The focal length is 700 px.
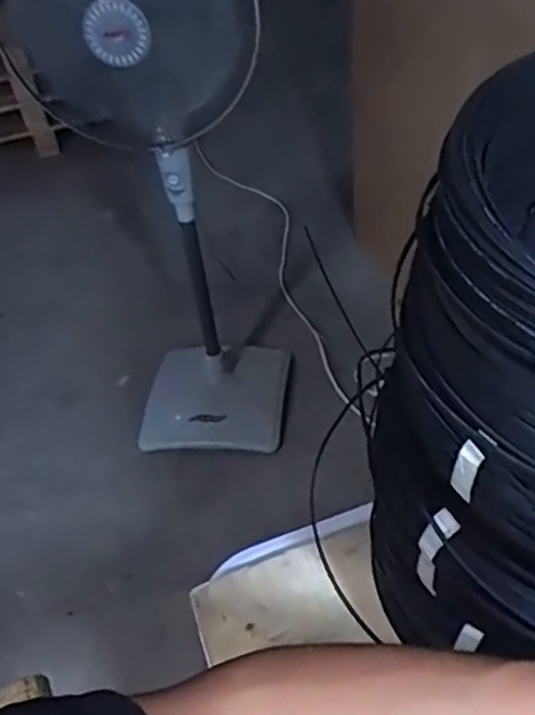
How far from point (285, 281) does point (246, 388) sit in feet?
2.357

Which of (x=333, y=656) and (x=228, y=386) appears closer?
(x=333, y=656)

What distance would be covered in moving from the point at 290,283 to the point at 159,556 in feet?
4.033

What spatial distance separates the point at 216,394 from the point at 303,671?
1.598 metres

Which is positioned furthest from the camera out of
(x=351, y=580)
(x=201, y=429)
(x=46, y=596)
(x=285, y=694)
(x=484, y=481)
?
(x=201, y=429)

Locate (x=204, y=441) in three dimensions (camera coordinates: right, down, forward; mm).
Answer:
(-164, 222, 1853)

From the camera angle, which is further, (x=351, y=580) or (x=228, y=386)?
(x=228, y=386)

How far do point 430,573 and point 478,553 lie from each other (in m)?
0.062

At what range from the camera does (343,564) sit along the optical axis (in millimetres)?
685

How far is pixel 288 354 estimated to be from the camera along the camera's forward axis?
2.133 metres

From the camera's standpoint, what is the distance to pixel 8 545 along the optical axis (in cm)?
179.5

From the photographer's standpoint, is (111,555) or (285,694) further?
(111,555)

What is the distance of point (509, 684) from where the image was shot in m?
0.330

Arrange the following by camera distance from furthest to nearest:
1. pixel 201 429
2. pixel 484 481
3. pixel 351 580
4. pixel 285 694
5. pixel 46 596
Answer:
pixel 201 429 > pixel 46 596 > pixel 351 580 > pixel 484 481 > pixel 285 694

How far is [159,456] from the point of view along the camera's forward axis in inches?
73.20

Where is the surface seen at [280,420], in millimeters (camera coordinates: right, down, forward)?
(37, 173, 1917)

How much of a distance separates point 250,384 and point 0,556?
774 mm

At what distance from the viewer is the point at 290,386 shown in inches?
78.52

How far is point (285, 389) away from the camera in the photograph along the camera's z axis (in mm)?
2001

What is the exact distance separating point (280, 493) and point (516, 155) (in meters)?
1.437

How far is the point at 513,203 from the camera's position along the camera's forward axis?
0.468 m

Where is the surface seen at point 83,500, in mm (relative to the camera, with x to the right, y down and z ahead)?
(-480, 375, 1865)

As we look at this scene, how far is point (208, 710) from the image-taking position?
11.92 inches
